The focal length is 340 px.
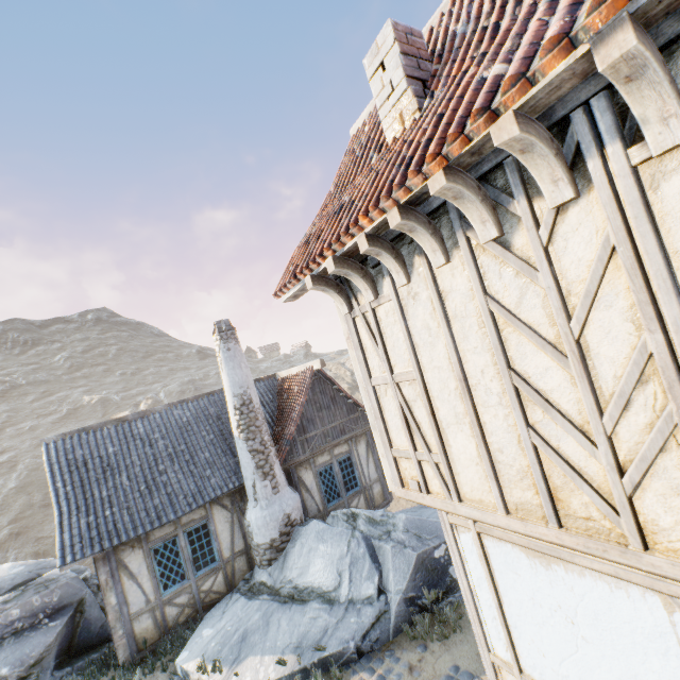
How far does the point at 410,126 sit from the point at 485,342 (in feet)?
8.07

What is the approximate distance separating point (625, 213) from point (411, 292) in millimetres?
1757

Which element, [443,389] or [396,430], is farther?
[396,430]

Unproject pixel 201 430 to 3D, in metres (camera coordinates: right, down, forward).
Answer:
(-4.74, 3.11, 11.62)

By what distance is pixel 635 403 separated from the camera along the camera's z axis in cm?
208

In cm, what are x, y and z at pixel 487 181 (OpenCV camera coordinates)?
(110, -119, 255)

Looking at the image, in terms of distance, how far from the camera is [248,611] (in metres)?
8.59

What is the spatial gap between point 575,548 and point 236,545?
34.3ft

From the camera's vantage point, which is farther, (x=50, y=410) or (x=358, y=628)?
(x=50, y=410)

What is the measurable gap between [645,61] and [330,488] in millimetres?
12370

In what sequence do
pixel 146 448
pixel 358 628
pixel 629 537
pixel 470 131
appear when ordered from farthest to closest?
pixel 146 448 > pixel 358 628 > pixel 629 537 > pixel 470 131

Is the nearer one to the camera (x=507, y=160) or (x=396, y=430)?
(x=507, y=160)

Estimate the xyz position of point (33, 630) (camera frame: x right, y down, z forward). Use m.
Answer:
(-7.93, 7.52, 8.80)

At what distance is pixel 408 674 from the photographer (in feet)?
20.5

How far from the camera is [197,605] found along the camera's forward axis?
9.52 m

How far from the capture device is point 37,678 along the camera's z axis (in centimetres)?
834

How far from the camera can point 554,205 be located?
214 cm

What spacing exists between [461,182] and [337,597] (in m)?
9.09

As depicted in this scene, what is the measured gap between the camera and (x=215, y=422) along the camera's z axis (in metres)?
12.0

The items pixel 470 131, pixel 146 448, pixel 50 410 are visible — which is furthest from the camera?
pixel 50 410

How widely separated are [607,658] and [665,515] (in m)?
2.23

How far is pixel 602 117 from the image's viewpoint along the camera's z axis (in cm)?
190

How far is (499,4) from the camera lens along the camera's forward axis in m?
3.06
